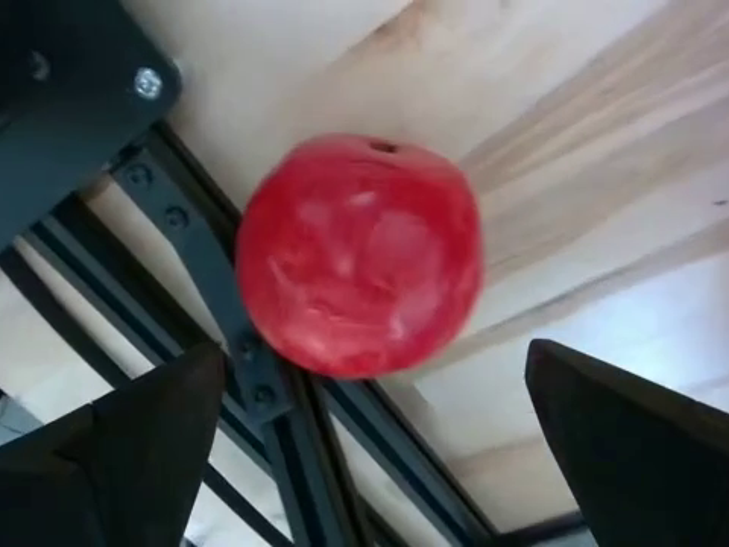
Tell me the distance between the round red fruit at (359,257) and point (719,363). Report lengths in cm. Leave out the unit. 18.8
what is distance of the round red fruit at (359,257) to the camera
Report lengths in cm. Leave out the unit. 14.5
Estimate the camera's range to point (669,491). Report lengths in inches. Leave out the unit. 2.7
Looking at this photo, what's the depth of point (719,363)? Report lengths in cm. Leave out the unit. 23.1
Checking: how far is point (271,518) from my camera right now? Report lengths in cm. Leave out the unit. 27.1
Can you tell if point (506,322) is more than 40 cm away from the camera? no
